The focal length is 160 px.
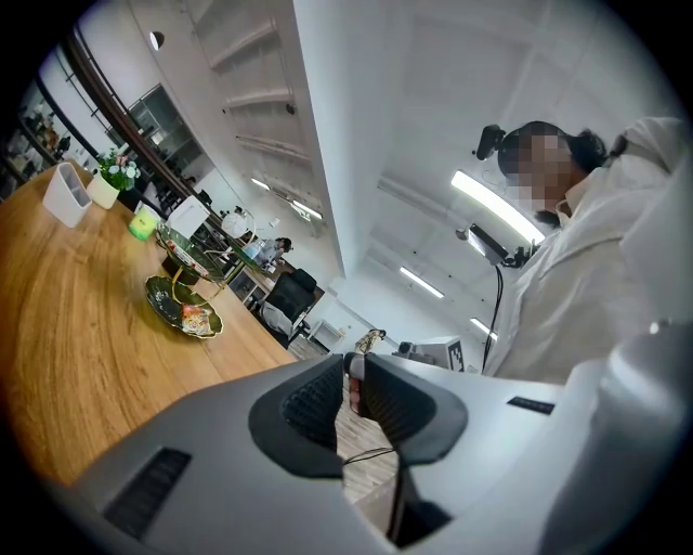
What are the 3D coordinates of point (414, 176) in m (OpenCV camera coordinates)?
(1.116, -1.716, 2.440)

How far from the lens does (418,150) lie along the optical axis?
2.02 m

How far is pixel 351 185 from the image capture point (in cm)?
230.7

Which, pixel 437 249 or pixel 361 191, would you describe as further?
pixel 437 249

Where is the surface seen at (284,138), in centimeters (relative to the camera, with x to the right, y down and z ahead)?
(-164.0, -351.4, 327.2)

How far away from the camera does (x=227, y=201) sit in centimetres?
523.1

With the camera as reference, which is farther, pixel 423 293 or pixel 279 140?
pixel 423 293

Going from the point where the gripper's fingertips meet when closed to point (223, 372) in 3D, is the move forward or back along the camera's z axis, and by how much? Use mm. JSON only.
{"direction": "forward", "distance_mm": 201}

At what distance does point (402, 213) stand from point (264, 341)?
3410 millimetres

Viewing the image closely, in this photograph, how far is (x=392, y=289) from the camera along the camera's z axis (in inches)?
196.06

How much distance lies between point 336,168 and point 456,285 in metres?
3.89

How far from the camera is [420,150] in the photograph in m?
2.00

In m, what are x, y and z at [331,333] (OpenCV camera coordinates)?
(-0.496, 1.669, 4.633)

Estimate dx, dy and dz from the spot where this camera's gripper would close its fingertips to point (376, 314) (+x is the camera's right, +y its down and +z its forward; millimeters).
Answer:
(808, 1095, 4657)

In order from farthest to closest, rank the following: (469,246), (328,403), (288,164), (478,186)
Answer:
1. (288,164)
2. (469,246)
3. (478,186)
4. (328,403)

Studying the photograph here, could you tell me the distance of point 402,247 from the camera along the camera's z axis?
13.522 ft

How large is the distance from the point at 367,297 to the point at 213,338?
15.308 ft

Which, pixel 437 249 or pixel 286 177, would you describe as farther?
pixel 286 177

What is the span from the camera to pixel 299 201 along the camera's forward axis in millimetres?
4997

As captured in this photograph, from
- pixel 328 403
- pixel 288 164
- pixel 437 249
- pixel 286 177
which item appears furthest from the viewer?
pixel 286 177

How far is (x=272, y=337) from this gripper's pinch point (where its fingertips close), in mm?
790

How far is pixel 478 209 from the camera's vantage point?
6.994 feet

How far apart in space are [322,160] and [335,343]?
437.6 cm

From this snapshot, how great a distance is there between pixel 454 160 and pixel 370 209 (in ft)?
6.32

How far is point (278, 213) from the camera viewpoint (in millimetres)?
5509

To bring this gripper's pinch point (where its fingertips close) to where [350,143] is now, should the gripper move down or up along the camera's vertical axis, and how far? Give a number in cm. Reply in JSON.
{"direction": "up", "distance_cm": 168.7}

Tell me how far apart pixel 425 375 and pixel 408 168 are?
10.272 ft
